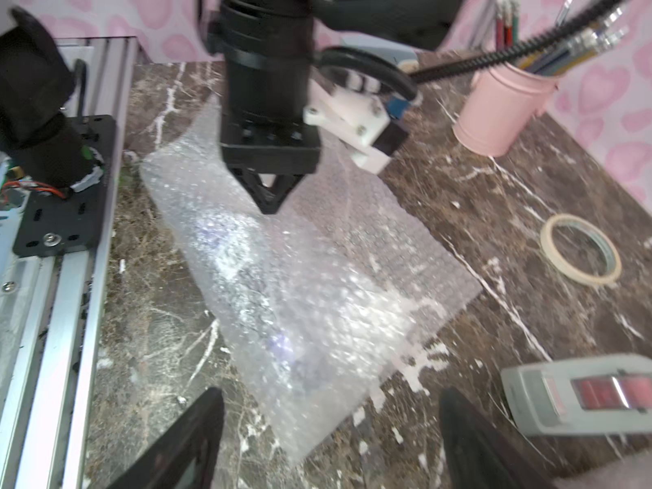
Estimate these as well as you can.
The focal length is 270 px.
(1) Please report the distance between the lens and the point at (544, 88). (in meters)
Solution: Its depth is about 0.339 m.
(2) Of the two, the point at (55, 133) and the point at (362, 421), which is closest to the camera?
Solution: I'd say the point at (362, 421).
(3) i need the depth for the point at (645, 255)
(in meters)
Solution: 0.351 m, roughly.
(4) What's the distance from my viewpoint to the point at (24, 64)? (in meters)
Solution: Roughly 0.226 m.
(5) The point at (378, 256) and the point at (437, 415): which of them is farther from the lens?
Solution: The point at (378, 256) is more distant.
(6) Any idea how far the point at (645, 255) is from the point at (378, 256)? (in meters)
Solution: Around 0.359 m.
